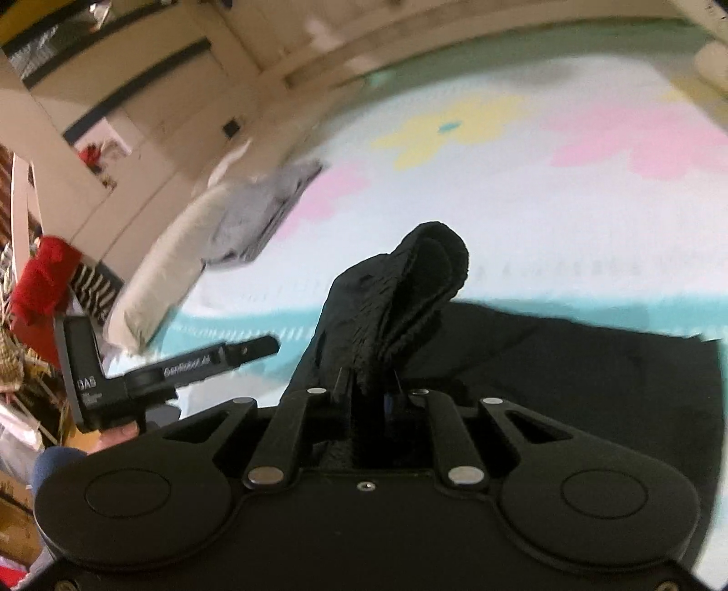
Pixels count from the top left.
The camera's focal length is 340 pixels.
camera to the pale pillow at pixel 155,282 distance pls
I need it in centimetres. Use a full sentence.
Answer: Seen from the camera, the pale pillow at pixel 155,282 lies at a depth of 69.8 centimeters.
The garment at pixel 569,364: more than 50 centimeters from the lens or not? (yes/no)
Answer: No
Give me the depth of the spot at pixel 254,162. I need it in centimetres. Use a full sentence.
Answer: The spot at pixel 254,162 lies at roughly 94.2 centimeters from the camera.
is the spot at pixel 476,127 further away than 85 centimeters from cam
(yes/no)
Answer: No
